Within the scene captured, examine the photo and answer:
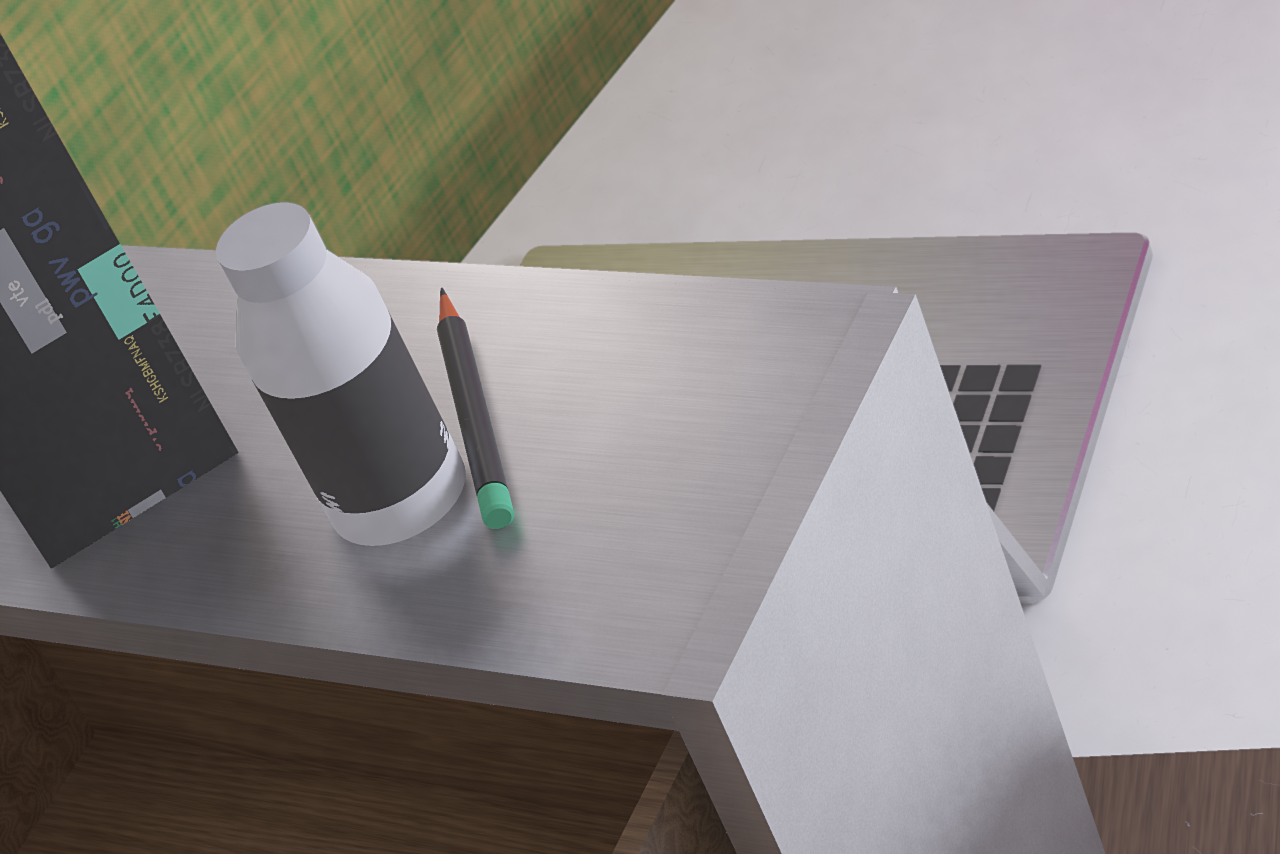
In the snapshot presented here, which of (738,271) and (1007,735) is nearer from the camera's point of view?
(1007,735)

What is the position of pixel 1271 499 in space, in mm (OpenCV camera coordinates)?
(263, 30, 1221)

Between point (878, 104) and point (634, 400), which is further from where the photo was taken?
point (878, 104)

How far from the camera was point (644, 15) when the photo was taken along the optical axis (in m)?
1.842

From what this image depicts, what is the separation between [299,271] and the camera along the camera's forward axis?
86.1 cm

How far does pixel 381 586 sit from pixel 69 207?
0.151 metres

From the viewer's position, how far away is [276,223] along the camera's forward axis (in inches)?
34.22

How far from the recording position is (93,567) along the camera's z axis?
0.959m

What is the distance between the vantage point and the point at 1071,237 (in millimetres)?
1362

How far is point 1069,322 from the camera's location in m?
1.320

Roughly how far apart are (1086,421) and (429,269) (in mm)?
371

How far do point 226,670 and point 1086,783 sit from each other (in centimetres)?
34.4

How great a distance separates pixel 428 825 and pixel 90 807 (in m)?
0.142

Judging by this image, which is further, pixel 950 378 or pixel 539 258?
pixel 539 258

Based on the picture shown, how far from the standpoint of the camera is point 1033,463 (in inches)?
49.71

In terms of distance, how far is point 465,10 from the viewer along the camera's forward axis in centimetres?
170.1

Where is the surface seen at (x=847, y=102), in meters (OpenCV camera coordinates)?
(0.107, -0.168, 1.513)
